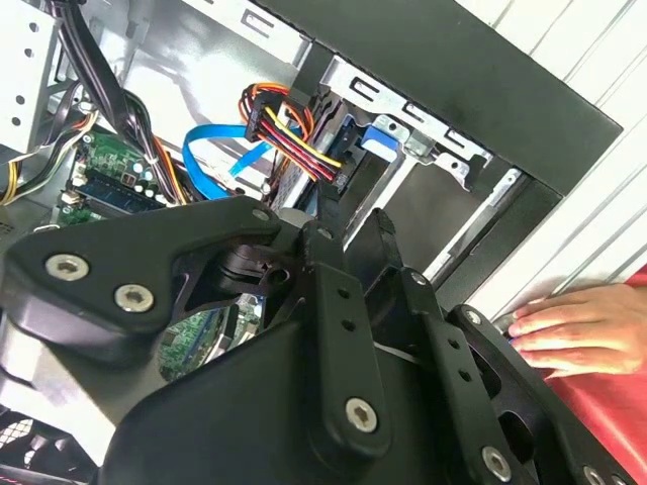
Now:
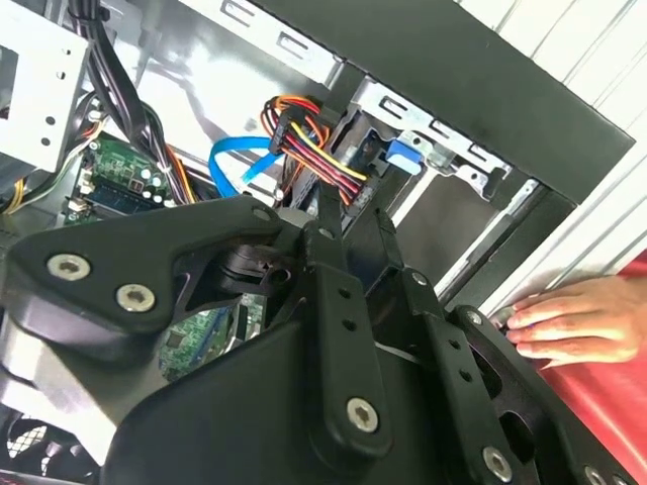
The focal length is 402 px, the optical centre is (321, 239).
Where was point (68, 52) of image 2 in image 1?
[32, 26]
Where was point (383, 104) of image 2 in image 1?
[354, 86]
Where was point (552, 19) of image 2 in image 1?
[551, 15]
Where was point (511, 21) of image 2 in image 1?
[508, 17]
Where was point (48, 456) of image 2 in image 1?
[33, 449]
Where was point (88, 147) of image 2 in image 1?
[81, 139]
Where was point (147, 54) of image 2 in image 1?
[134, 44]
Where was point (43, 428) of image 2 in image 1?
[30, 422]
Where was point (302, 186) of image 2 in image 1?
[287, 179]
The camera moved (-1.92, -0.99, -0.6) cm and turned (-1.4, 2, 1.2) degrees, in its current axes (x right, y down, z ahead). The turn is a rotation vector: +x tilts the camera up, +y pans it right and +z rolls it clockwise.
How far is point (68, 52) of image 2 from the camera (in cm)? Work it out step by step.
Same point in image 1: (32, 26)
Lens distortion: small
Without the rotation = (32, 26) rotated by (1.4, -2, -1.2) degrees = (1, 14)
Parallax in x = 1 - 68 = -67 px
Pixels from centre = 1 - 321 = -320 px
Depth = (focal length * move right - pixels from centre * move ahead) / parallax = (402 * (-1.92) - (-320) * (-0.6)) / (-67) = (-771.84 - 192) / (-67) = -963.84 / (-67) = 14.4 cm
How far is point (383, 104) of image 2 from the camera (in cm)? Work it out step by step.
Same point in image 1: (354, 86)
Lens distortion: small
Without the rotation = (354, 86) rotated by (1.4, -2, -1.2) degrees = (337, 74)
Parallax in x = 337 - 383 = -46 px
Pixels from centre = 337 - 321 = 16 px
Depth = (focal length * move right - pixels from centre * move ahead) / parallax = (402 * (-1.92) - 16 * (-0.6)) / (-46) = (-771.84 - (-9.6)) / (-46) = -762.24 / (-46) = 16.6 cm
